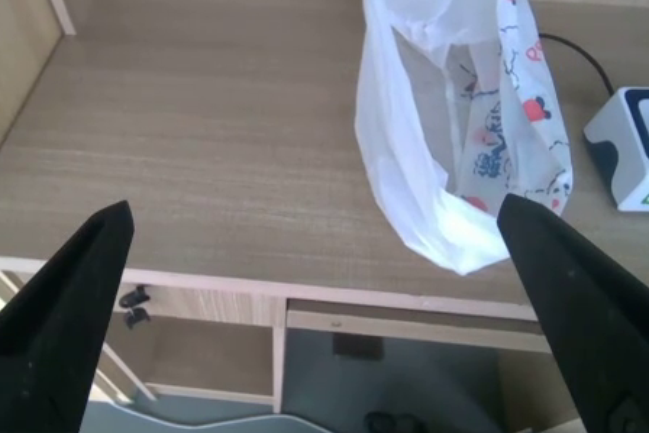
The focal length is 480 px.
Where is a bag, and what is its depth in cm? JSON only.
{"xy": [461, 110], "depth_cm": 54.1}
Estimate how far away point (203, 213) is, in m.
0.468
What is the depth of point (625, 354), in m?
0.085
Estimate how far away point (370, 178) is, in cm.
44.6
